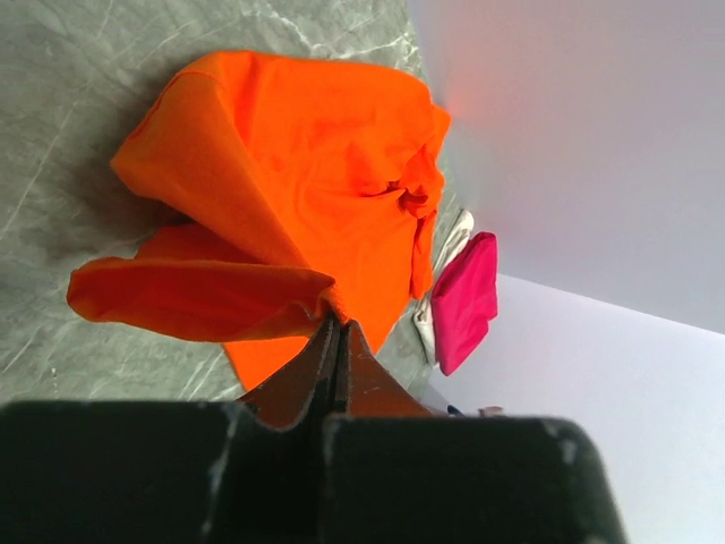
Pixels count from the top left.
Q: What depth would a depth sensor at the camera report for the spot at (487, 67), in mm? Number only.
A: 508
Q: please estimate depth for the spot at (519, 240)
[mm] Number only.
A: 884
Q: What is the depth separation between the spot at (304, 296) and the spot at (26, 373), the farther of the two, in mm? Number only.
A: 57
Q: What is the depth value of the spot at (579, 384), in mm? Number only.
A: 943
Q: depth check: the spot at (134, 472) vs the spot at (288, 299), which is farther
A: spot at (288, 299)
